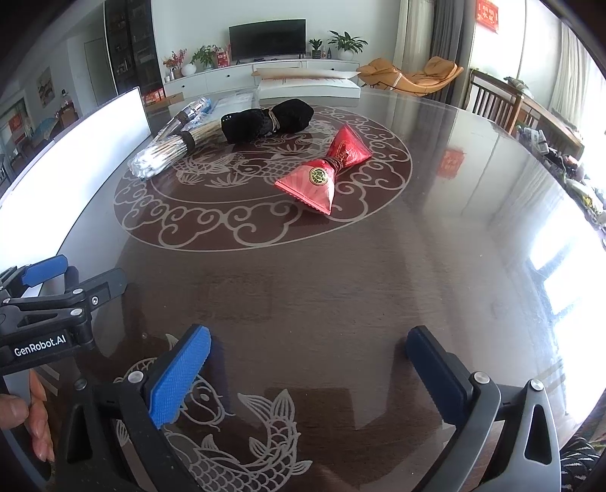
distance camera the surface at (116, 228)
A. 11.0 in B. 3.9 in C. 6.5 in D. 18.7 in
C.
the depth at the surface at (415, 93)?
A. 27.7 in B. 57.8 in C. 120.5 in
B.
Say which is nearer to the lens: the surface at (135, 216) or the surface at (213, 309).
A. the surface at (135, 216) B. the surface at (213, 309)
B.
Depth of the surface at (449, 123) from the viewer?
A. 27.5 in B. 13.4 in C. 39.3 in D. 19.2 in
B.
